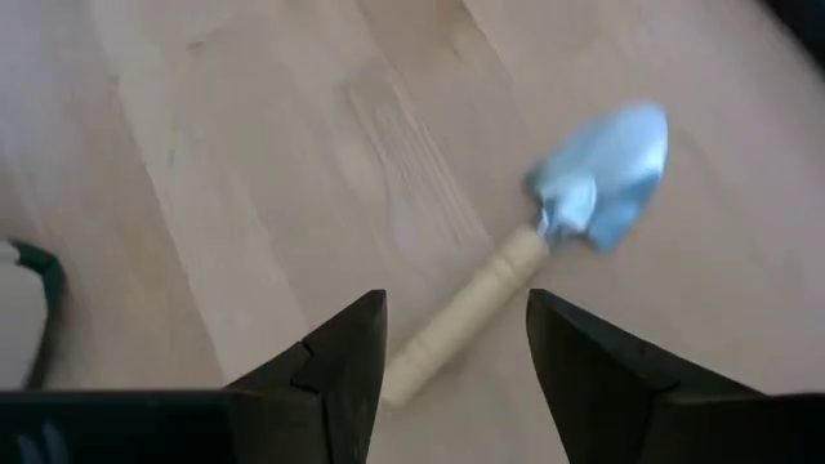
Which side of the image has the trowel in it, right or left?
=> right
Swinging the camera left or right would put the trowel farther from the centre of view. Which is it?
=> left
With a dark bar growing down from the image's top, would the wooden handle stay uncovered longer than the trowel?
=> yes
